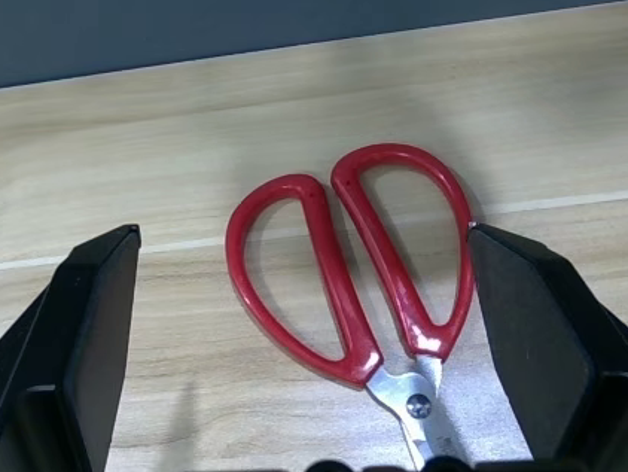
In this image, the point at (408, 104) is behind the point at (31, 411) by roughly 168 millimeters.
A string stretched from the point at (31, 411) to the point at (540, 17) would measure 249 millimeters.
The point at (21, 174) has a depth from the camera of 268 millimeters.
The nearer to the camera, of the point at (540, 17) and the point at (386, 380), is the point at (386, 380).
